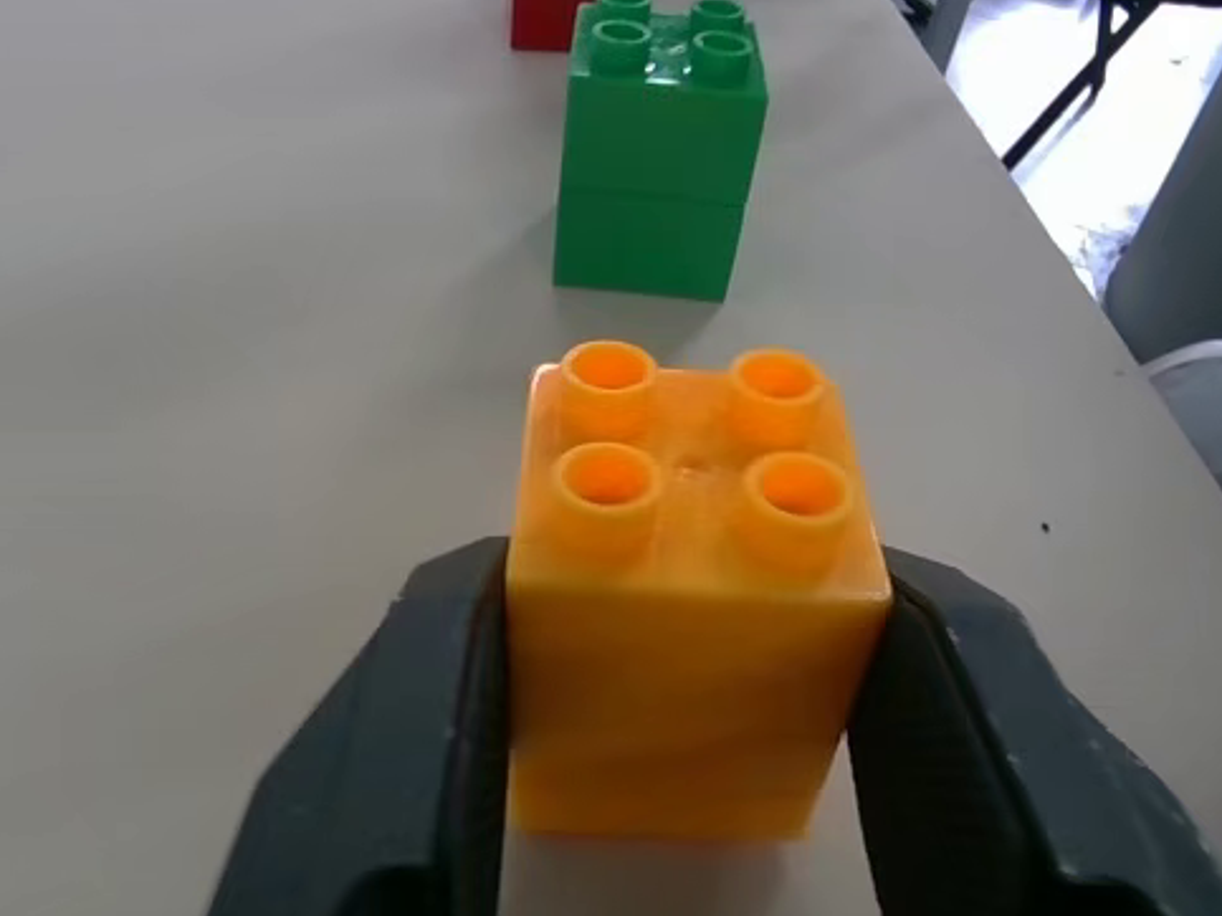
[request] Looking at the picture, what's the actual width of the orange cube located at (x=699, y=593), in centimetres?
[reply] About 3.2 centimetres across.
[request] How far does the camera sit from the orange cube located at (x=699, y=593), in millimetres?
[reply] Looks like 83 millimetres.
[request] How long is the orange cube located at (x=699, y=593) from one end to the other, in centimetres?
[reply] I make the orange cube located at (x=699, y=593) about 4.7 centimetres.
